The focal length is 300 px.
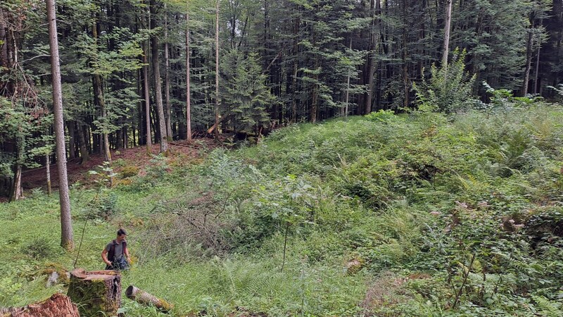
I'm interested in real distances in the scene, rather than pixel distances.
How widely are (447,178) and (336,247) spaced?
3.16m

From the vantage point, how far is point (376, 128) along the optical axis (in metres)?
11.2

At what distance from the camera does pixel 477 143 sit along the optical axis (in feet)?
26.8

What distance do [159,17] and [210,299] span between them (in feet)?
59.7

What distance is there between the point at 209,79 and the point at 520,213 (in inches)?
1119

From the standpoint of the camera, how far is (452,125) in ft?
31.5

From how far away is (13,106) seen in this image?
1047cm

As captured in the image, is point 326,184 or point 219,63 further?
point 219,63

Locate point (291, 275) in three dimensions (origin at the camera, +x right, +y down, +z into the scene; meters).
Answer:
(0.16, 1.92, 4.95)

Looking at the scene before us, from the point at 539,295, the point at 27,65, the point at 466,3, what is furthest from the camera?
the point at 466,3

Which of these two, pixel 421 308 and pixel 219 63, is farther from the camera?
pixel 219 63

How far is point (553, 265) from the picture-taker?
12.0 ft

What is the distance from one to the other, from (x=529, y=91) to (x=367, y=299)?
109 ft

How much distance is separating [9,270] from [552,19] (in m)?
37.4

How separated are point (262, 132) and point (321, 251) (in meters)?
16.0

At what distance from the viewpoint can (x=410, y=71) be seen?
27.0 m

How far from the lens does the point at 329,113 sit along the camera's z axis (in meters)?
27.9

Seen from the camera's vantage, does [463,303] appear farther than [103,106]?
No

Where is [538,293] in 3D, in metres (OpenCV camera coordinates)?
(2.88, 1.51, 3.39)

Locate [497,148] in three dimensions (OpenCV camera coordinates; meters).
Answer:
(5.47, -0.24, 7.66)

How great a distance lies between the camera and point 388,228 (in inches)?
239

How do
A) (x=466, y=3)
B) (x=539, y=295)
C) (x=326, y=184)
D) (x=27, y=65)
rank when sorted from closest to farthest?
(x=539, y=295)
(x=326, y=184)
(x=27, y=65)
(x=466, y=3)

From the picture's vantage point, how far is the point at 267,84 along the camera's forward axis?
26516 mm
